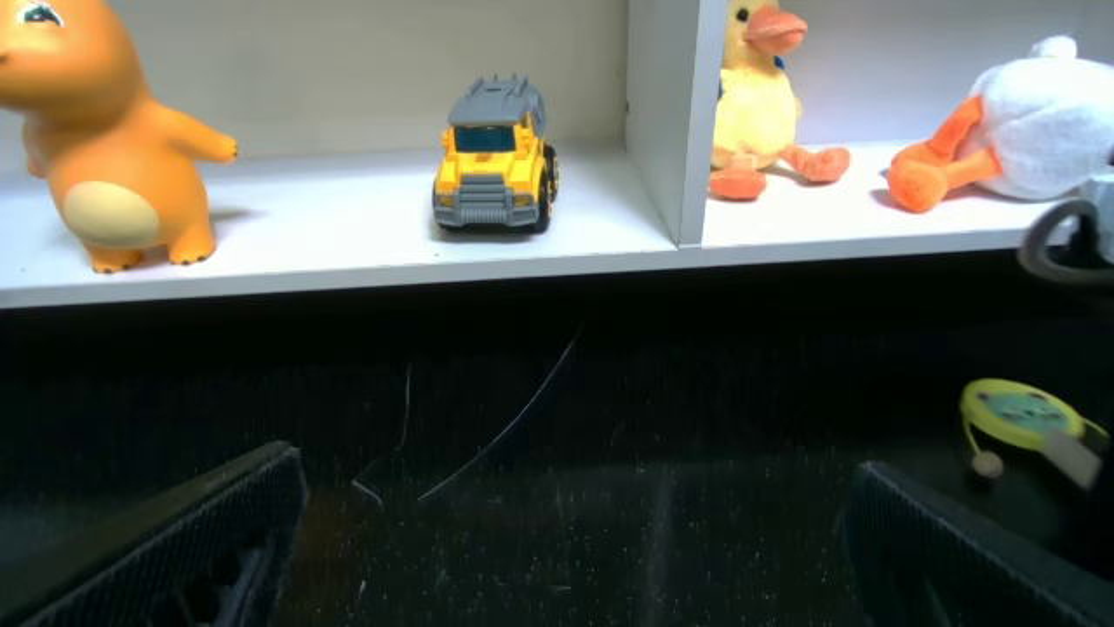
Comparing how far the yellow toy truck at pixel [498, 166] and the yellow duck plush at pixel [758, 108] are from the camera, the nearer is the yellow toy truck.
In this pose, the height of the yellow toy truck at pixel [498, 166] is 6.8 cm.
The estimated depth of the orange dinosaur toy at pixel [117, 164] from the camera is 27.6 cm.
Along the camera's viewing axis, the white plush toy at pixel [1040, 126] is 29.5 cm out.
